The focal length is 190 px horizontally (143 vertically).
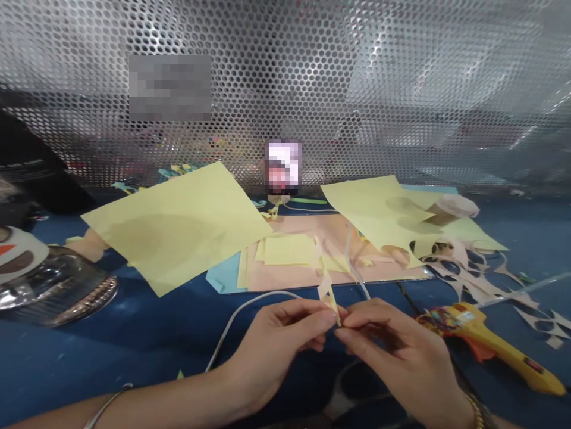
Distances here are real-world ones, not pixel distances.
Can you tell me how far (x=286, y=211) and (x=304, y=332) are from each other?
1.075 feet

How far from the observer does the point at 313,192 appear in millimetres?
527

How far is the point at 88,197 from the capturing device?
1.501ft

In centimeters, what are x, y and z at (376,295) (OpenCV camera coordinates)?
(13.9, 16.2, 28.7)

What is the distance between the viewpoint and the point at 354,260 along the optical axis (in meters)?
0.335

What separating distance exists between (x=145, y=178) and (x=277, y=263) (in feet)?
1.765

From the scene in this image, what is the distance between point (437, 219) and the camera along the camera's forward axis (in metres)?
0.418

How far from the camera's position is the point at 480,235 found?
0.385 m

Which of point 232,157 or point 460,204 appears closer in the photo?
point 460,204

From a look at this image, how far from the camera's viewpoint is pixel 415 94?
41.2 cm

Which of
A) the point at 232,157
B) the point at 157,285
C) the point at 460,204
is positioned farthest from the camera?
the point at 232,157

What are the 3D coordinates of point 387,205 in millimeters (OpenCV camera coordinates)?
(248, -29, 457)

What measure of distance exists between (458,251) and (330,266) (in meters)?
0.233

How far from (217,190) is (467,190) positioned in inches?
30.84

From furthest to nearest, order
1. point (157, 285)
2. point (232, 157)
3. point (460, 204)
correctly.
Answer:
1. point (232, 157)
2. point (460, 204)
3. point (157, 285)

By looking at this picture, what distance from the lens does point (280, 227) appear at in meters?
0.405

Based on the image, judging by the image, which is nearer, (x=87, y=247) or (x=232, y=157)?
(x=87, y=247)

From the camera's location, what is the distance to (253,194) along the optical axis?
52.3 centimetres

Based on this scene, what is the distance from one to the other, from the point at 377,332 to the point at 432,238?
0.880 feet

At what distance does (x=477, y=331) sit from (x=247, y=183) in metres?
0.537

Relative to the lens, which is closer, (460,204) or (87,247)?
(87,247)

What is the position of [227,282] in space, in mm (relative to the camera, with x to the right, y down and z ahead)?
(-89, 138, 288)

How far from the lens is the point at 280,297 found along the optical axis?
0.257 meters
